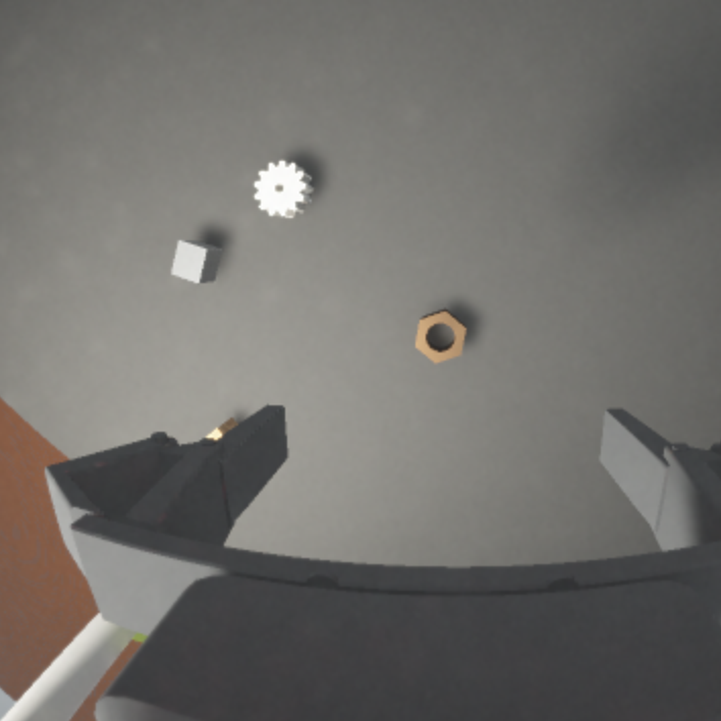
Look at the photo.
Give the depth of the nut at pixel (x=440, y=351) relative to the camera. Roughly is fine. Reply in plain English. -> The camera is 13 inches from the nut at pixel (x=440, y=351).
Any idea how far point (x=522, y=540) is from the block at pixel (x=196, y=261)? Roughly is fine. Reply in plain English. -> Roughly 13 inches in a straight line.
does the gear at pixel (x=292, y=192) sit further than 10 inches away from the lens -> yes
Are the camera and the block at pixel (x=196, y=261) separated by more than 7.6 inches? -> yes
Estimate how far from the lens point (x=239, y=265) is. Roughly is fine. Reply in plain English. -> Looks like 14 inches.
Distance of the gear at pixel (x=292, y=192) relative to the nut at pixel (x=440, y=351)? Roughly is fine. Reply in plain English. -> My estimate is 6 inches.
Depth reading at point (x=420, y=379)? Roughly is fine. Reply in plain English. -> Roughly 14 inches from the viewpoint.
